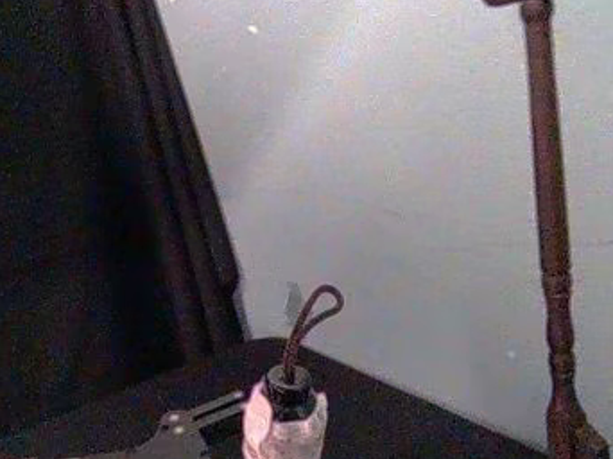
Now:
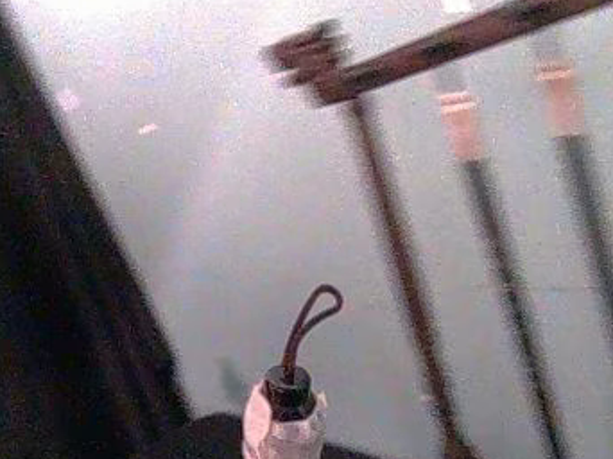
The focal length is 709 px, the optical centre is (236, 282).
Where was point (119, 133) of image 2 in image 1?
[218, 31]
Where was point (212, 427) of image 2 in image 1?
[271, 351]
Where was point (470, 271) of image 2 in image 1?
[598, 224]
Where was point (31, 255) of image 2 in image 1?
[110, 147]
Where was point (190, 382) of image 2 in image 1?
[254, 302]
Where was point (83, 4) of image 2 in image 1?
out of view
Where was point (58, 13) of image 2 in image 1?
out of view
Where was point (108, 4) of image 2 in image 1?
out of view
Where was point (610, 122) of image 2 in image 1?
out of view
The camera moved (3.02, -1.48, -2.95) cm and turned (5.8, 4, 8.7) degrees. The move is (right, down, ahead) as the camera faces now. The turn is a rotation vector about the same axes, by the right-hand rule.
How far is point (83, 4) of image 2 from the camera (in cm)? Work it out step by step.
In image 1: out of view, so can't triangulate
Depth by eye ≈ 77.4 cm
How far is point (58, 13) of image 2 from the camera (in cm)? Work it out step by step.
In image 1: out of view, so can't triangulate
Depth by eye ≈ 83.1 cm
